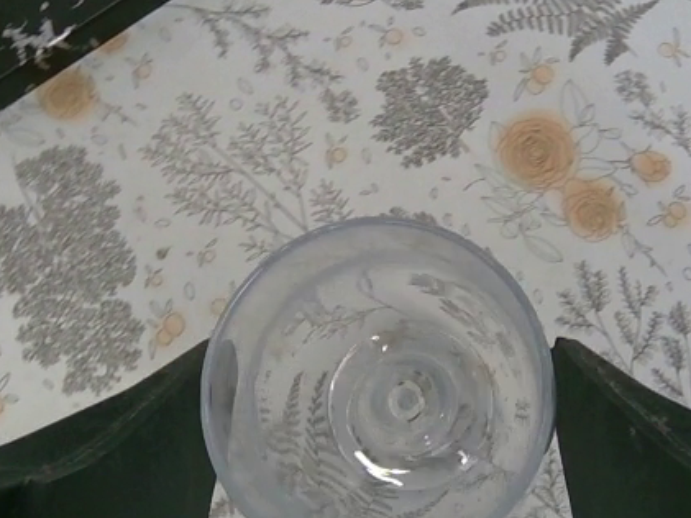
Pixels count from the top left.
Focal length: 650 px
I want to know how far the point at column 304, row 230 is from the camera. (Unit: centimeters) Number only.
32.6

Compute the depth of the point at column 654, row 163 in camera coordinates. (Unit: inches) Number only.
12.3

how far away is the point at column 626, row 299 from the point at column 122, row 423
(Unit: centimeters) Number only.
26.5

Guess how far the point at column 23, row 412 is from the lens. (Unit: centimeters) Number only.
32.4

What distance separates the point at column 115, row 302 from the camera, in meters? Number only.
0.331

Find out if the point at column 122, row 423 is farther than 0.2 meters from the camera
no

